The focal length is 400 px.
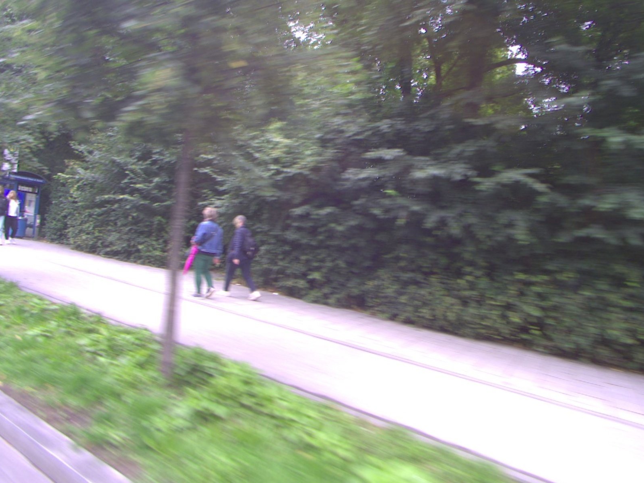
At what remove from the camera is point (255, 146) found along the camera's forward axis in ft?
31.4

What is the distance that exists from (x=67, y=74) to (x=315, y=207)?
5.60 m

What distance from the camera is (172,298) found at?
23.7ft

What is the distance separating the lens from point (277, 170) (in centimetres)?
933

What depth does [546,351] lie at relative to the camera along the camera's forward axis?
239 inches

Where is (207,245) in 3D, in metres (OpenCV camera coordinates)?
(-2.11, 0.08, 7.42)

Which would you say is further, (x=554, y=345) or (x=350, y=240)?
(x=350, y=240)

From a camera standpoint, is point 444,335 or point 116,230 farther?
point 116,230

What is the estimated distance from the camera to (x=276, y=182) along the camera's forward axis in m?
8.74

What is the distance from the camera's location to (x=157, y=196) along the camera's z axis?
41.1 feet

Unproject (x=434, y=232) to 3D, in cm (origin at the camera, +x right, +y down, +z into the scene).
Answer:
(246, -18, 853)

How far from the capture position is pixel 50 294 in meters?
6.47

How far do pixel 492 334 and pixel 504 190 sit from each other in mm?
2440

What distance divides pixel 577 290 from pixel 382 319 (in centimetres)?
329

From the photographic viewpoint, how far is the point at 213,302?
23.5 feet

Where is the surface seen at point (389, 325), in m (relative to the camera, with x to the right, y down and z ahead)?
(1.21, 1.45, 7.02)

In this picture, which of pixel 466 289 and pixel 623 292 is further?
pixel 466 289

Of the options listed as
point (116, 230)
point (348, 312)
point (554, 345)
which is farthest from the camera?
point (116, 230)

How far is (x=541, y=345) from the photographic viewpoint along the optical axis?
6207mm

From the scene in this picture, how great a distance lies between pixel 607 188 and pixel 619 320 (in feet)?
5.92

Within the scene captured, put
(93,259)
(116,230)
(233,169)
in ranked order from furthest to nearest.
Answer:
1. (116,230)
2. (93,259)
3. (233,169)

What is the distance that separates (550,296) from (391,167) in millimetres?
3349

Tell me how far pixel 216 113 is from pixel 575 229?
215 inches
